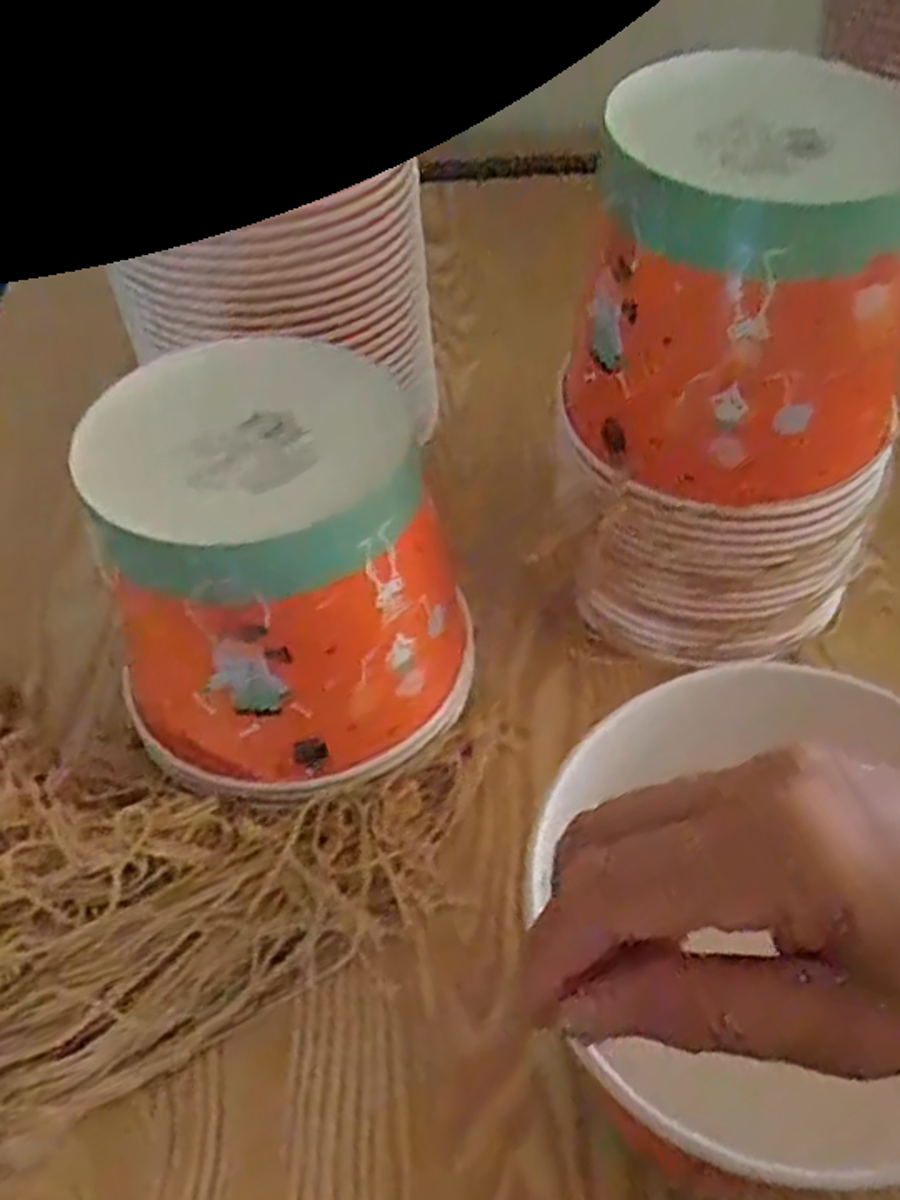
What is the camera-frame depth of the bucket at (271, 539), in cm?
44.7
